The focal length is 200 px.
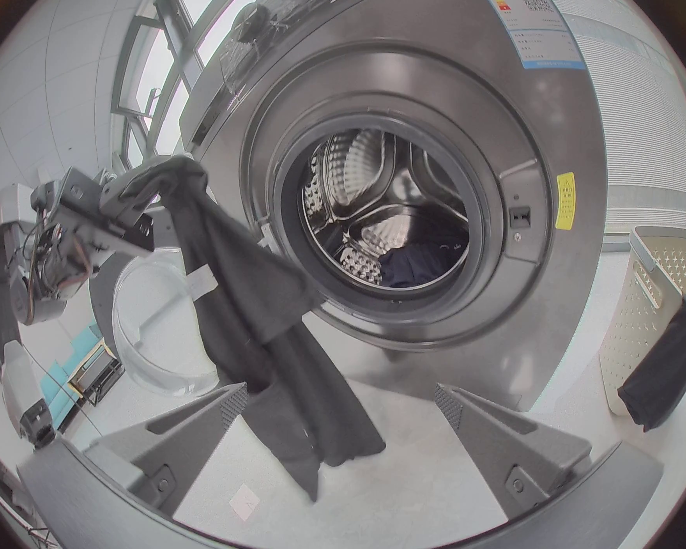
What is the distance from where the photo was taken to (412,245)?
16.98 inches

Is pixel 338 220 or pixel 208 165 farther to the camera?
pixel 338 220

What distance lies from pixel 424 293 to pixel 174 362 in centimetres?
54.0

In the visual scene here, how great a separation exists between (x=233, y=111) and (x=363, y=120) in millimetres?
205

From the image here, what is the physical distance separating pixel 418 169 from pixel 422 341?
0.370m

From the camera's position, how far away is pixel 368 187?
1.702ft

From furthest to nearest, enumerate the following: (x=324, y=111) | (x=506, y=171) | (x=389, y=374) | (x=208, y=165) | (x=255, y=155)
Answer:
(x=389, y=374) > (x=208, y=165) > (x=255, y=155) > (x=324, y=111) > (x=506, y=171)

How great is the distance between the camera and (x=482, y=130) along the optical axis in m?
0.138

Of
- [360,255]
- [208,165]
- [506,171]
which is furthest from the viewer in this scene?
[360,255]

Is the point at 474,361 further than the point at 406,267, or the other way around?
the point at 406,267

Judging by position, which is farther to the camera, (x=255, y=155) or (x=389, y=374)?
(x=389, y=374)

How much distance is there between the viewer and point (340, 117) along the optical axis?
0.188 meters

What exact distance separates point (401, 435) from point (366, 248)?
52.2cm

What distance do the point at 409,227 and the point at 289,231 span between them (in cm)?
33.3

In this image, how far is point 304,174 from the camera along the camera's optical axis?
31.5 centimetres

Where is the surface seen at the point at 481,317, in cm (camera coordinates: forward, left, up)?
(24.8, -19.6, -5.9)

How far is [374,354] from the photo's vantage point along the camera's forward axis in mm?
424

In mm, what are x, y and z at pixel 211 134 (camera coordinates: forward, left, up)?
(270, 225, 247)

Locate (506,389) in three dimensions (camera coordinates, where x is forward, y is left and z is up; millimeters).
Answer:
(290, -319, -218)

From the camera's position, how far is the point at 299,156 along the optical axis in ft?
0.812

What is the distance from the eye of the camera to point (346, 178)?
0.546 meters

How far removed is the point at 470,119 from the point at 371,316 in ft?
1.038

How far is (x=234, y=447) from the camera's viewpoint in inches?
19.36
